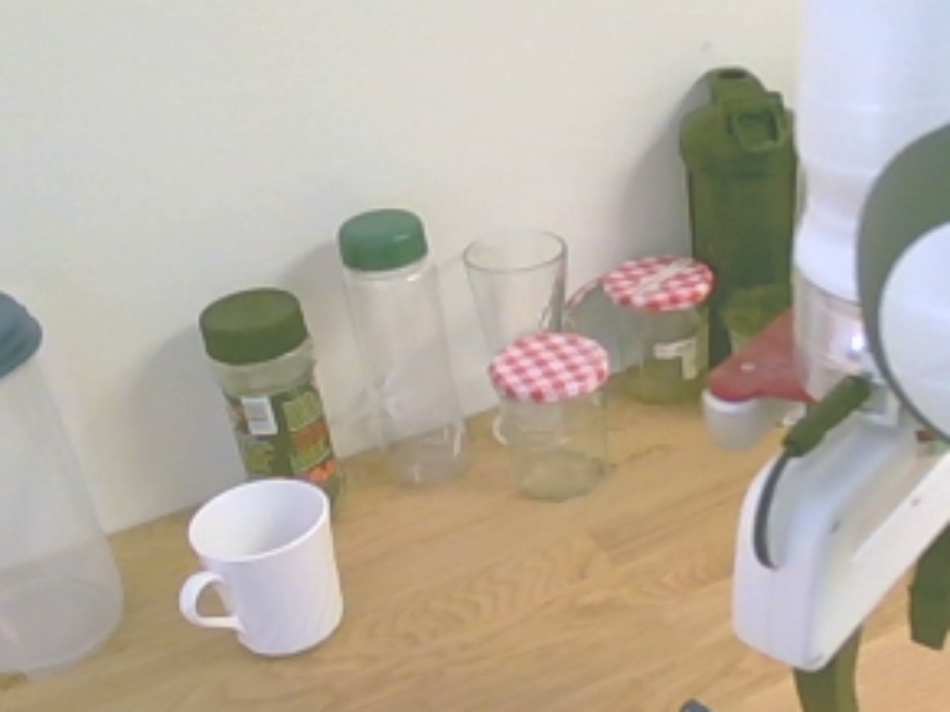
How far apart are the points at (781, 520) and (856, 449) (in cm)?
4.0
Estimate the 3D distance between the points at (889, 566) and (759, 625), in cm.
6.4
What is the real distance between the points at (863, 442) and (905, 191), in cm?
14.5
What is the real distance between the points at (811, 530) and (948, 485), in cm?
10.8
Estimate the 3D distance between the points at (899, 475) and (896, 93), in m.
0.146
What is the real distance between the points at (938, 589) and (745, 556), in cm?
17.6
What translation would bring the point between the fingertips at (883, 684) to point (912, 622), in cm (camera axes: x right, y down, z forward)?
1.9, -2.8, 2.4
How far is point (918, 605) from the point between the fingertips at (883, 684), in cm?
4.4
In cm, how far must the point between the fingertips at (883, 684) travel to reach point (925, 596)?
4.7
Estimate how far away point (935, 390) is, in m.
0.325
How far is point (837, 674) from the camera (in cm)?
52.5
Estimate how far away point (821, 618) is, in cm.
46.1
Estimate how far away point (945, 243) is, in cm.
30.6
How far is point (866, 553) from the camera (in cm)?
47.5
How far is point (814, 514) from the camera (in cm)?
43.6
